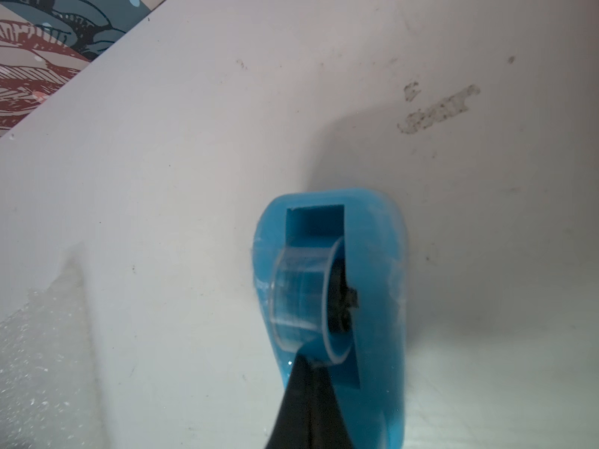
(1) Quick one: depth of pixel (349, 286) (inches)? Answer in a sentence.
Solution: The range from the camera to pixel (349, 286) is 3.2 in.
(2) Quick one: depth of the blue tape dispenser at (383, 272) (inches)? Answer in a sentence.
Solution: The range from the camera to the blue tape dispenser at (383, 272) is 3.0 in.
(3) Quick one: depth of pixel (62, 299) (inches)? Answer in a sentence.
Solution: The range from the camera to pixel (62, 299) is 8.8 in.
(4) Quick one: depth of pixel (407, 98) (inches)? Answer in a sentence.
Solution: The range from the camera to pixel (407, 98) is 4.5 in.
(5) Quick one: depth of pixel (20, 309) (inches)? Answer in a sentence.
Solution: The range from the camera to pixel (20, 309) is 9.9 in.
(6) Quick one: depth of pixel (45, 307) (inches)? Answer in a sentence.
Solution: The range from the camera to pixel (45, 307) is 9.2 in.
